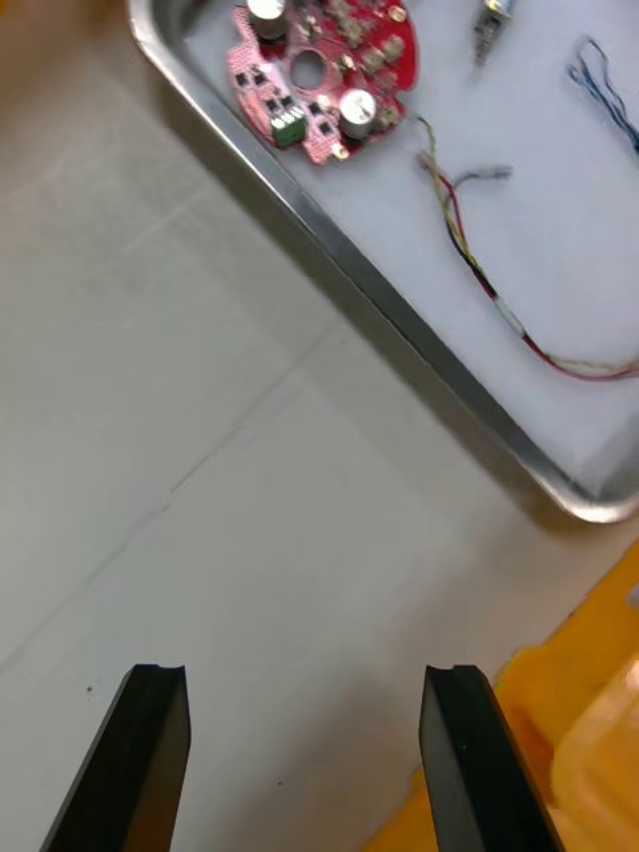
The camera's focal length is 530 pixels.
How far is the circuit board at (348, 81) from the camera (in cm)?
26.8
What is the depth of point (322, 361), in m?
0.263
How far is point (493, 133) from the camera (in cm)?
27.8
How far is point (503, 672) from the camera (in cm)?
27.7
